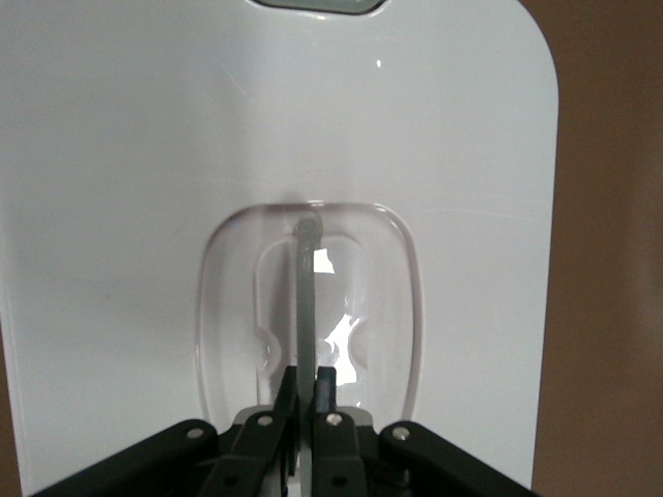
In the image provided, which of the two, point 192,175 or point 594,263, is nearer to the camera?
point 192,175

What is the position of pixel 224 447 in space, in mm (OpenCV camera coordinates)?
(-30, 54, 110)

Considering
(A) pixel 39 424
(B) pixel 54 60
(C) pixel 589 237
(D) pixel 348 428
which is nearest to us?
(D) pixel 348 428

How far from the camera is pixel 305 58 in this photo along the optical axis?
196mm

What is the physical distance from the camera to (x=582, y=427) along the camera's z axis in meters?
0.447

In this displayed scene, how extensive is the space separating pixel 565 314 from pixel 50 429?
453mm

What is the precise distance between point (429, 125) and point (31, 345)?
226 mm

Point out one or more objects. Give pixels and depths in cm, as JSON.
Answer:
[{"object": "thin handle bar", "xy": [307, 290], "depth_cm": 15.6}]

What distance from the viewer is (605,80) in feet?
1.367

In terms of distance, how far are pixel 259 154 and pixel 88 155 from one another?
7.7 cm

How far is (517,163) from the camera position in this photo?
0.227 meters

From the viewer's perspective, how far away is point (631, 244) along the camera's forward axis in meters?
0.443

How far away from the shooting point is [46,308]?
0.187 m

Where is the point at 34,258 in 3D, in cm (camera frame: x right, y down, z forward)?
(-13.9, 0.2, 18.4)

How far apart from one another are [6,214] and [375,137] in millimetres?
176

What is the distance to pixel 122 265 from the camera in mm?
192

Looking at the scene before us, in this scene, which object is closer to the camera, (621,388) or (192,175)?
(192,175)

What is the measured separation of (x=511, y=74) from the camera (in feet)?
0.718
